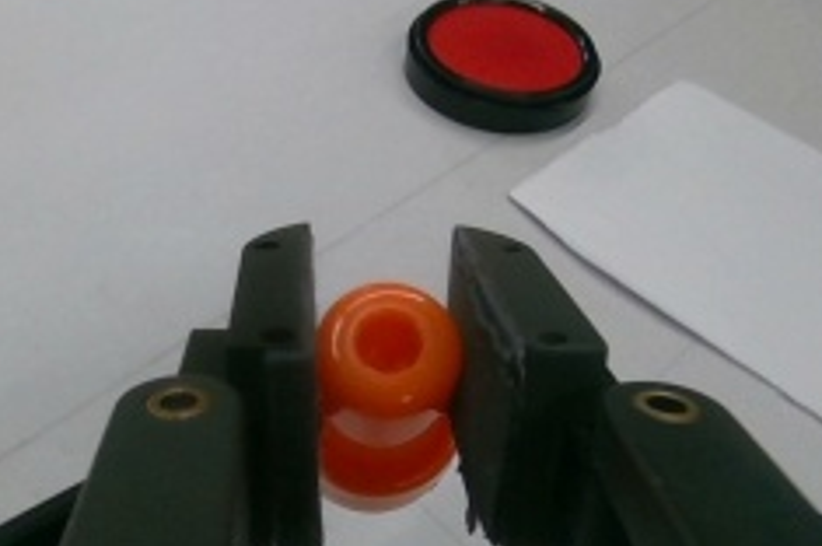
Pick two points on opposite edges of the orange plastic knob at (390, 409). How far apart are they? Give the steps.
Real size: about 3.2 cm
Edges: (390, 285), (390, 505)
Size in the image = 505 - 285 = 220 px
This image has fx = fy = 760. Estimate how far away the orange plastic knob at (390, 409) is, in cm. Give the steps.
Depth = focal length * real size / size in the image = 760 * 3.2 / 220 = 11.1 cm
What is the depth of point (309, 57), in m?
0.277
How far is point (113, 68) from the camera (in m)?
0.264
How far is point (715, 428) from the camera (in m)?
0.074
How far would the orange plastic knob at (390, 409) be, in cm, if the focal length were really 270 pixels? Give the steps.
Depth = focal length * real size / size in the image = 270 * 3.2 / 220 = 3.9 cm
